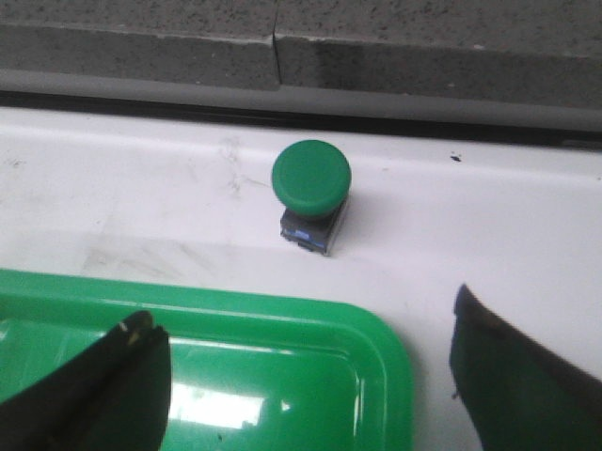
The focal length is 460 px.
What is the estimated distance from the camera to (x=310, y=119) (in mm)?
317

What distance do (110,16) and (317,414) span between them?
230 millimetres

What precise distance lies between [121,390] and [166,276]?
0.190 meters

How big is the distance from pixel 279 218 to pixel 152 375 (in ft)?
0.611

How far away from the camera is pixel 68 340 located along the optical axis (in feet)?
0.865

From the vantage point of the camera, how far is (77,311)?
0.251 meters

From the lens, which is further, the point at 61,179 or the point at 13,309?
the point at 61,179

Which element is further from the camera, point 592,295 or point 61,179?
point 61,179

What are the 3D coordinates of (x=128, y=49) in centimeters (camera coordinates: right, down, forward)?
(-8.8, -8.6, 24.2)

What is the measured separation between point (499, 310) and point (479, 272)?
2.3cm

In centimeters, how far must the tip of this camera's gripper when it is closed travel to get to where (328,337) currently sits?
13.0

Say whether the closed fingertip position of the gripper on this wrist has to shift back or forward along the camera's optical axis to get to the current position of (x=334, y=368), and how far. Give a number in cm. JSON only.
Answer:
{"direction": "forward", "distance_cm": 13.6}

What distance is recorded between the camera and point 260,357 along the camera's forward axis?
0.841 ft

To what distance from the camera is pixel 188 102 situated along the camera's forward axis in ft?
1.035

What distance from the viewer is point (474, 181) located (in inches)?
11.42

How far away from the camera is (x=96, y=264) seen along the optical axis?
28.1 centimetres

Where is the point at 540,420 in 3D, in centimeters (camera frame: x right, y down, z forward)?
(4.0, 3.4, 7.6)

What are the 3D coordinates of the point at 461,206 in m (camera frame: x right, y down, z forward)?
(0.100, -0.005, 0.284)

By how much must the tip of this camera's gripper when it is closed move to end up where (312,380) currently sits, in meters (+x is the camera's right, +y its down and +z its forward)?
(0.005, 0.058, 0.135)

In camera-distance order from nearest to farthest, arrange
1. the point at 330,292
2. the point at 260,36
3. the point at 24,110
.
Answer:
the point at 260,36 < the point at 330,292 < the point at 24,110

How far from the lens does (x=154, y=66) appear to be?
252mm

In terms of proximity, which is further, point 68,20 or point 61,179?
point 61,179

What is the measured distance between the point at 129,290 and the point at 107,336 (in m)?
0.153

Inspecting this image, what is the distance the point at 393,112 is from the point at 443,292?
0.116 metres

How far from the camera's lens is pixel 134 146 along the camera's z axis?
31.3 centimetres

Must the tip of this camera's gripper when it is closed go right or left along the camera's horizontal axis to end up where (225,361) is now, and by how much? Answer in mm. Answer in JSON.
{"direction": "left", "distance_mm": 43}

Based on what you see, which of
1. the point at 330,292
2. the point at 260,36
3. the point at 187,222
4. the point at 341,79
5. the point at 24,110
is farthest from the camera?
the point at 24,110
